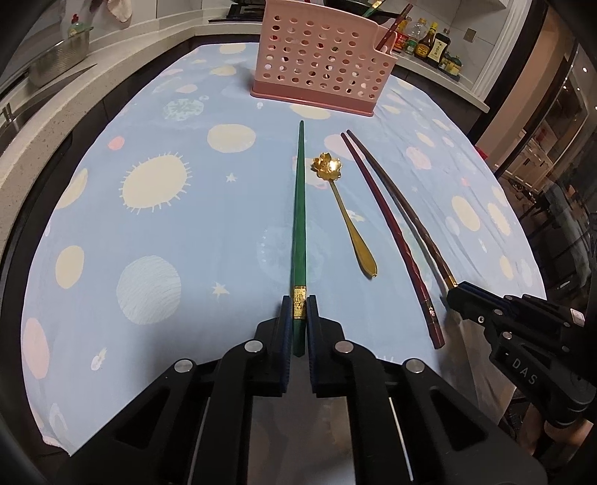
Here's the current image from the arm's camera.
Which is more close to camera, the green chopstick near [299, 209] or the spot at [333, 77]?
The green chopstick near [299, 209].
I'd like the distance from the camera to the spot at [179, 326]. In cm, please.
11.4 centimetres.
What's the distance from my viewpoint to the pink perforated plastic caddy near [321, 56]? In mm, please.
214 millimetres.
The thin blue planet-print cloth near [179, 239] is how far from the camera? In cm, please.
14.2 centimetres.
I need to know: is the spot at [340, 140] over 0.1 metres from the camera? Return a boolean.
True
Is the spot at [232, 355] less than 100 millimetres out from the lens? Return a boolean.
True
